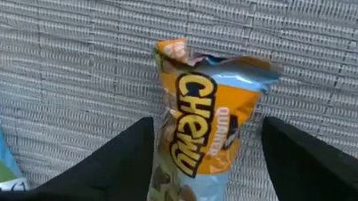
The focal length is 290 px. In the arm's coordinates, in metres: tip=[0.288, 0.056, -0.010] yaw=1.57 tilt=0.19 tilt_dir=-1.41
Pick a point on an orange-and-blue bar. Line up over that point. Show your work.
Orange-and-blue bar: pixel (199, 138)
Spot straight below the gripper: (208, 127)
Gap right in the image ≈ -0.001 m
Gap up in the image ≈ 0.007 m, after correcting for the viewing angle (in raw pixels, the point is below the landing spot)
Image right, in the arm's axes = (cos(yaw), sin(yaw)) = (cos(1.57), sin(1.57)) = (0.001, 1.000)
Image up, in the arm's axes = (-sin(yaw), cos(yaw)) = (-1.000, 0.001)
Move = gap right × image right + gap up × image up = -0.001 × (0.001, 1.000) + 0.007 × (-1.000, 0.001) = (-0.007, -0.001) m
New position = tip + move = (0.288, 0.056) + (-0.007, -0.001) = (0.281, 0.055) m
Distance to move = √((-0.007)² + (-0.001)²) = 0.007 m
Lined up to begin with (within 0.02 m)? 0.007 < 0.02, so yes
